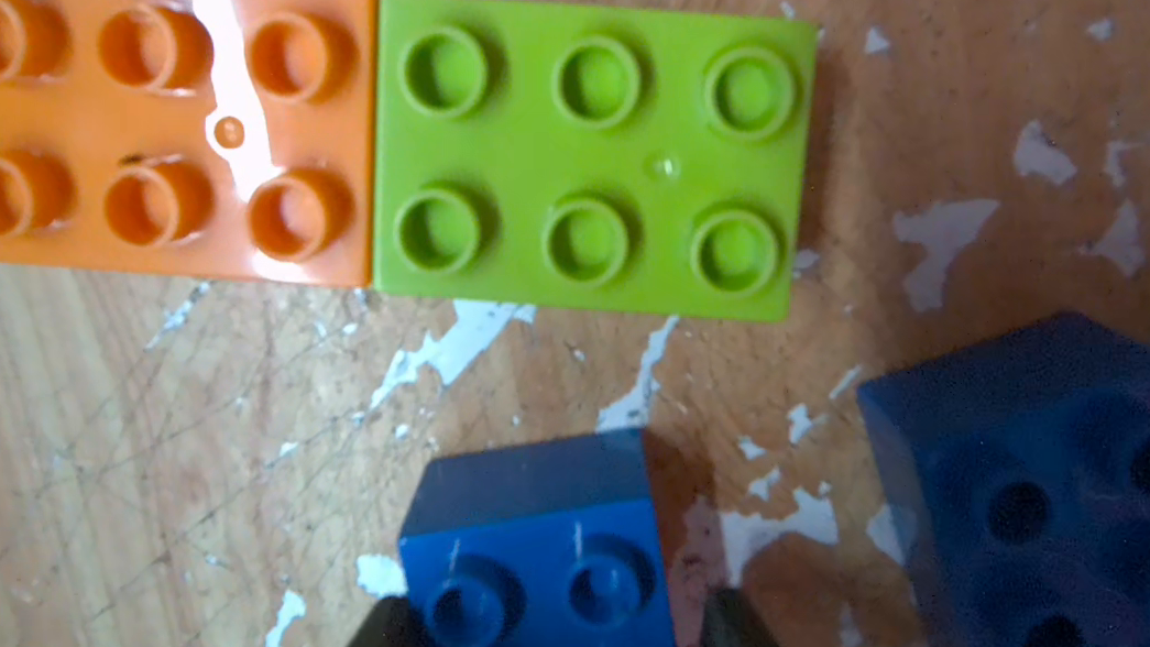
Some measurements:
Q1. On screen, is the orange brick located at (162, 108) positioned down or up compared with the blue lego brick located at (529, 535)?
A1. Up.

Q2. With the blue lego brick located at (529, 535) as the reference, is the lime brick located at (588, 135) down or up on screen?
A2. Up.

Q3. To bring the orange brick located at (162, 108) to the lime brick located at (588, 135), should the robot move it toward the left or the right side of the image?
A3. Right.

